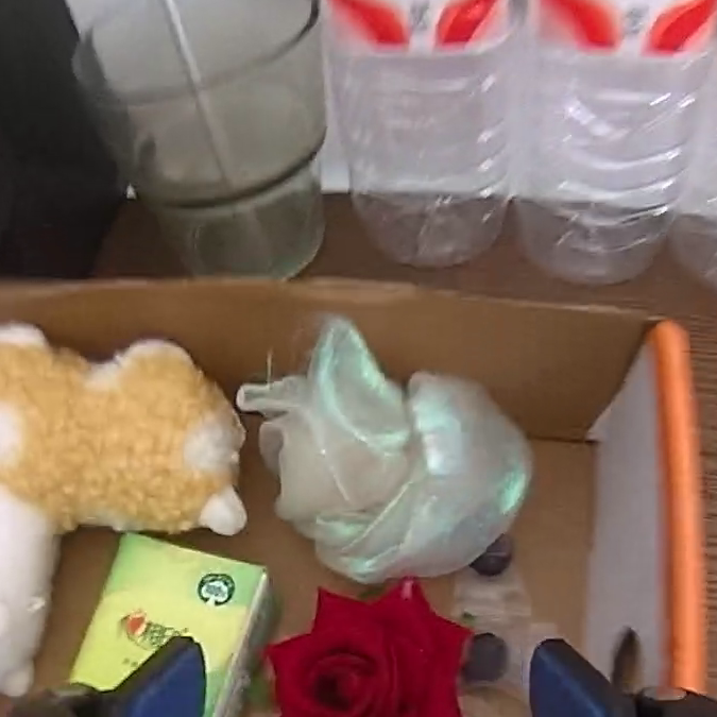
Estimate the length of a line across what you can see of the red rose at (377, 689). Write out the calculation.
True span ≈ 5.1 cm
Endpoints: (273, 698), (461, 682)
Span in the image = sqrt((461 - 273)^2 + (698 - 682)^2) = 189 px
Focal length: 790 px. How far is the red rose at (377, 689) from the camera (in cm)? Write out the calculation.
Depth = focal length * true span / span in the image = 790 * 5.1 / 189 = 21.3 cm
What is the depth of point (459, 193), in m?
0.265
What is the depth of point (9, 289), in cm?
23.2
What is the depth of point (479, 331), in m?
0.217
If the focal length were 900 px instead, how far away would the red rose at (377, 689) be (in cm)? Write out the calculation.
Depth = focal length * true span / span in the image = 900 * 5.1 / 189 = 24.3 cm
